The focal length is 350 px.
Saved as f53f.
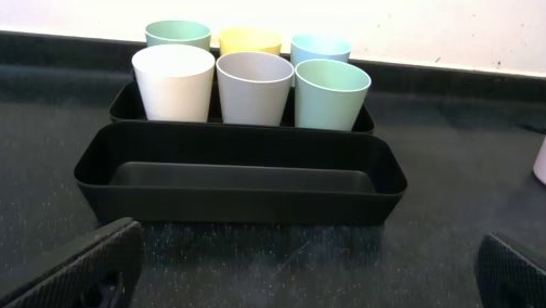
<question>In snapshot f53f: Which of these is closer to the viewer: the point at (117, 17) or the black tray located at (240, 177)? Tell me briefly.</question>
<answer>Closer: the black tray located at (240, 177)</answer>
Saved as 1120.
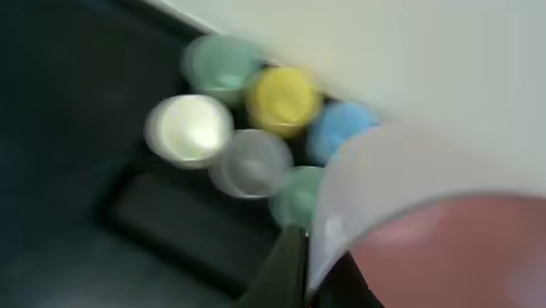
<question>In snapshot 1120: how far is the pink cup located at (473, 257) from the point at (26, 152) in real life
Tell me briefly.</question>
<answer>About 0.472 metres apart.</answer>
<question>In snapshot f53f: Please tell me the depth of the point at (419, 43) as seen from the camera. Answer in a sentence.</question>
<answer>That's 0.477 metres.</answer>
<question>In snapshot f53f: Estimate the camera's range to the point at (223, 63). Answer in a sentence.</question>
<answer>The depth is 0.353 metres.</answer>
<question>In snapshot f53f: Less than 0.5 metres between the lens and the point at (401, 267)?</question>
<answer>Yes</answer>
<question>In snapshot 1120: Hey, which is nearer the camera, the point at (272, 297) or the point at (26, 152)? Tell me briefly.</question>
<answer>Looks like the point at (272, 297).</answer>
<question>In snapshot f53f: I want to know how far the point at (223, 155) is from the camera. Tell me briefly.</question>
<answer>Looks like 0.340 metres.</answer>
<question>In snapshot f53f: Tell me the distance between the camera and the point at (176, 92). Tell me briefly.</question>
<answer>0.320 metres or so.</answer>
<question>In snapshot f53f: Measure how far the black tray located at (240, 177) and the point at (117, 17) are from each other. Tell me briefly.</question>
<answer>Looks like 0.278 metres.</answer>
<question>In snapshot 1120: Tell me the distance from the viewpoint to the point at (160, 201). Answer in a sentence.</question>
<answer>It's about 0.432 metres away.</answer>
